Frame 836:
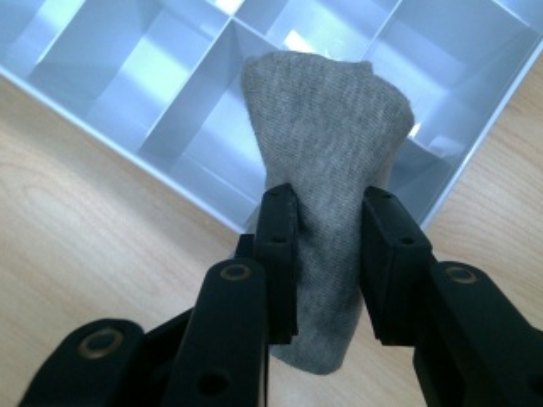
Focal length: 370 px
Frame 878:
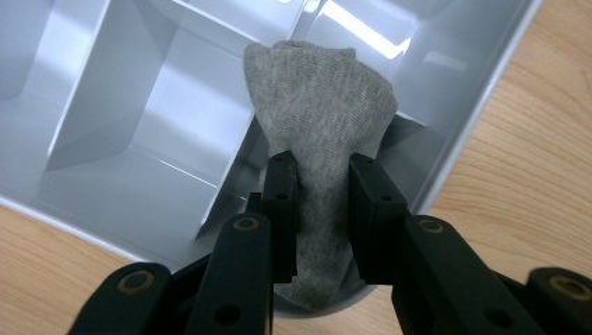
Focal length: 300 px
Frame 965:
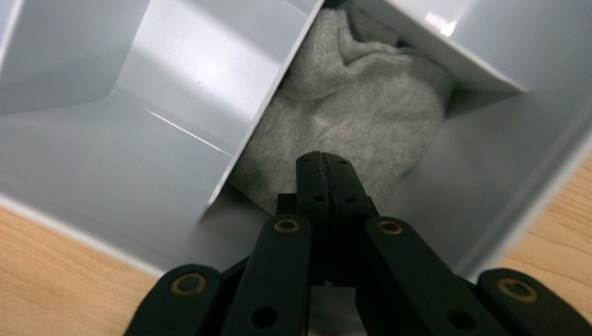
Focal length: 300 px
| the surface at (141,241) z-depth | 2.7 in. |
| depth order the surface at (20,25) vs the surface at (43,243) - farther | The surface at (43,243). |
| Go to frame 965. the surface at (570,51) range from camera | 3.0 in. |
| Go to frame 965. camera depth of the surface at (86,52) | 3.9 in. |
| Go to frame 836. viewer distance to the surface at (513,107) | 8.9 in. |
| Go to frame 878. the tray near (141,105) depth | 6.2 in. |
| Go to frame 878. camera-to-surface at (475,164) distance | 6.7 in. |
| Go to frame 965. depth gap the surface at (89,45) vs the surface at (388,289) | 1.7 in. |
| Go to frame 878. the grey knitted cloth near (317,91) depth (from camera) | 3.2 in. |
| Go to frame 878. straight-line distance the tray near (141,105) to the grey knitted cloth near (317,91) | 4.5 in. |
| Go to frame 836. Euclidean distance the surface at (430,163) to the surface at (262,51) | 4.1 in. |
